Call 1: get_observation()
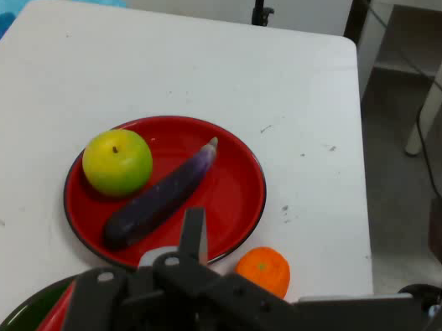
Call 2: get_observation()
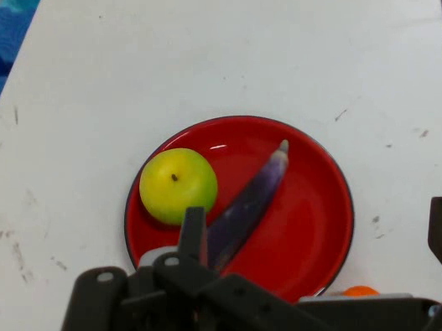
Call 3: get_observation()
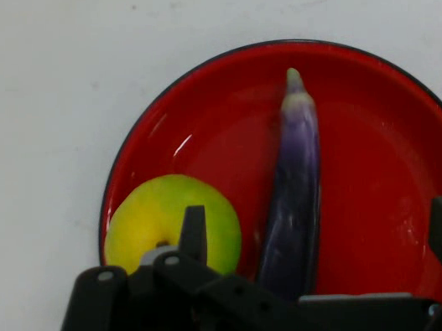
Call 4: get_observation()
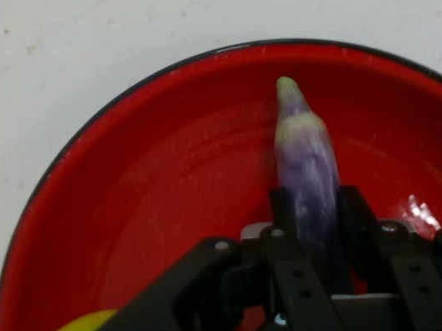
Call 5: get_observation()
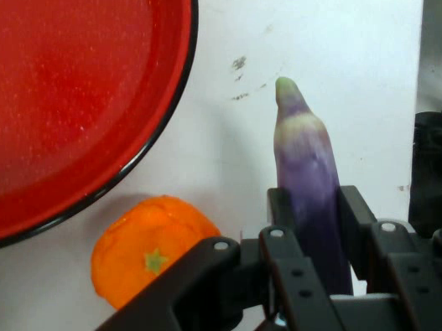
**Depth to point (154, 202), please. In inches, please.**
9.1 inches

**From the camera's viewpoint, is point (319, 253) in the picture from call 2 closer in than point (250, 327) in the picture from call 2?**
No

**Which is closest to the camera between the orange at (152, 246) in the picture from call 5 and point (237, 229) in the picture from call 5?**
The orange at (152, 246) in the picture from call 5

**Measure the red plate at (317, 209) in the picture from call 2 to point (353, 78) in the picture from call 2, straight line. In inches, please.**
8.4 inches

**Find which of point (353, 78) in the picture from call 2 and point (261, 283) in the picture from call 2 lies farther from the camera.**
Point (353, 78) in the picture from call 2

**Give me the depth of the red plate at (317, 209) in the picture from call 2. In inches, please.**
22.2 inches

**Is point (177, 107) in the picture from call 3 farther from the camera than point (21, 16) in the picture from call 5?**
Yes

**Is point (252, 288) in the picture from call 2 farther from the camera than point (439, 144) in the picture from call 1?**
No

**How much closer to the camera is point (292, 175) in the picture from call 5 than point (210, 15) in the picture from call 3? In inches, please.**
8.3 inches

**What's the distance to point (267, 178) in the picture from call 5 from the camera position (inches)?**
11.2 inches

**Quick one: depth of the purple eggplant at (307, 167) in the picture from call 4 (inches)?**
7.6 inches

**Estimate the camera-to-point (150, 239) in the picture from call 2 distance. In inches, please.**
21.8 inches

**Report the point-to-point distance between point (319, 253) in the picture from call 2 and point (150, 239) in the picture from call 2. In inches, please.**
7.2 inches

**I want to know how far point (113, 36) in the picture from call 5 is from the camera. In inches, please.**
10.7 inches

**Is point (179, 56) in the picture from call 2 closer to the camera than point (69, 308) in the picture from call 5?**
No

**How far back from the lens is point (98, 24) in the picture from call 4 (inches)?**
11.3 inches

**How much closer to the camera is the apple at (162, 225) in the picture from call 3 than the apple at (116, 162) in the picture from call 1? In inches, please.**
12.1 inches

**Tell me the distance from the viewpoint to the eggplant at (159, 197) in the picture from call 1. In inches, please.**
24.2 inches

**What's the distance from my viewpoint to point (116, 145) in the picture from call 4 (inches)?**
9.5 inches

